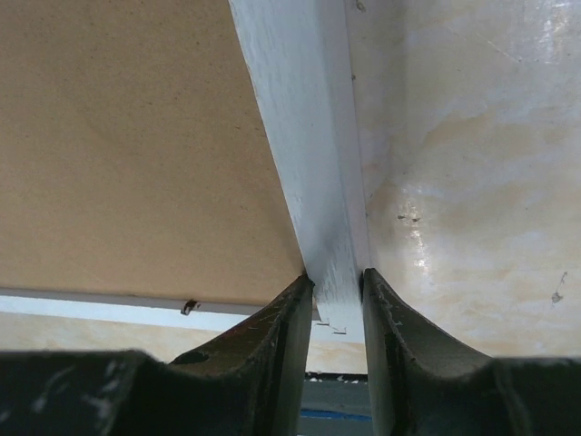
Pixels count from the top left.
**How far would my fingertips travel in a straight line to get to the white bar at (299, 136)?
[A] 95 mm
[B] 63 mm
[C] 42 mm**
[B]

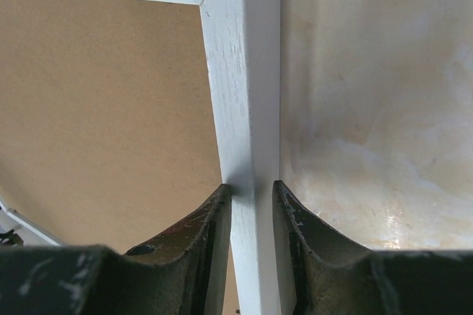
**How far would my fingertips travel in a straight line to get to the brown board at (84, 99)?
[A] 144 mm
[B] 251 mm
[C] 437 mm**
[A]

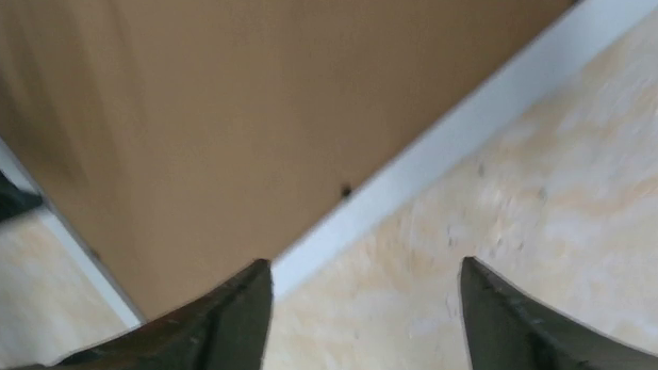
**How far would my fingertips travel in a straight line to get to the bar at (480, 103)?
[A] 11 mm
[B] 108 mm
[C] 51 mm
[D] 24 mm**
[B]

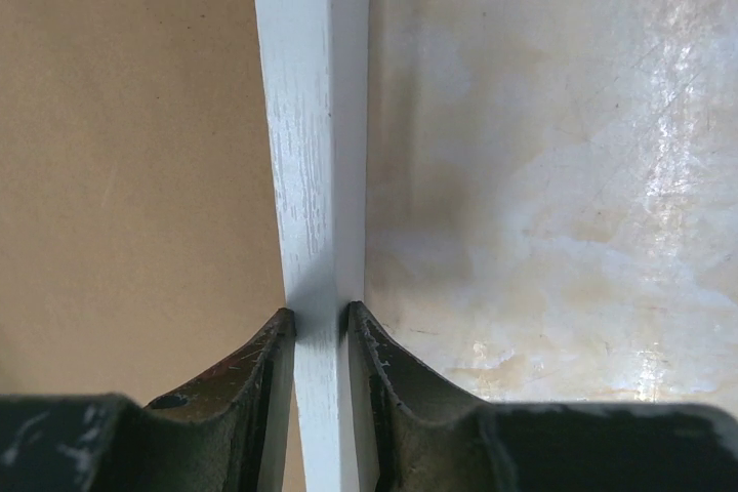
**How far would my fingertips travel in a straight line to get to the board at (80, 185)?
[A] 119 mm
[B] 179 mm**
[A]

